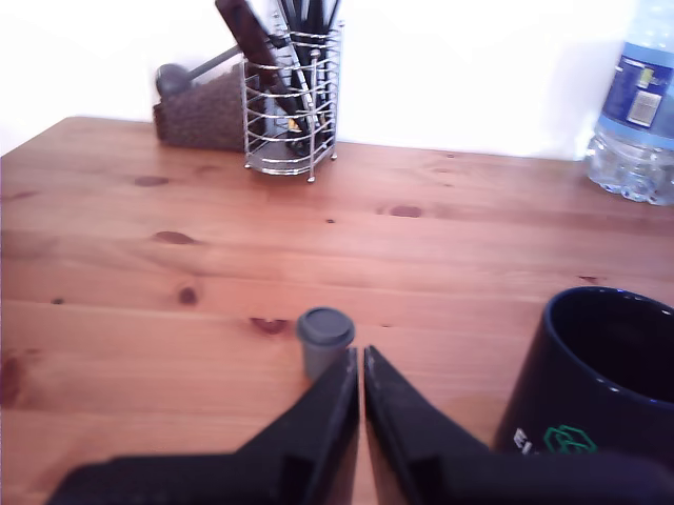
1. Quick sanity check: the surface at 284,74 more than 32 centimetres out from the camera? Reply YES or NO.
YES
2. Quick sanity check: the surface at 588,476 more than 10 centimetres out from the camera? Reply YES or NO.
NO
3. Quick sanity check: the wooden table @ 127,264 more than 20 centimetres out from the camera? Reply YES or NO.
YES
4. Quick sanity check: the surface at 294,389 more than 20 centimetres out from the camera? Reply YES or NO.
YES
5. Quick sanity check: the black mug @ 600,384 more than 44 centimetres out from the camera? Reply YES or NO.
NO
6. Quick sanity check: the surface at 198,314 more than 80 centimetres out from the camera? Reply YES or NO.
NO
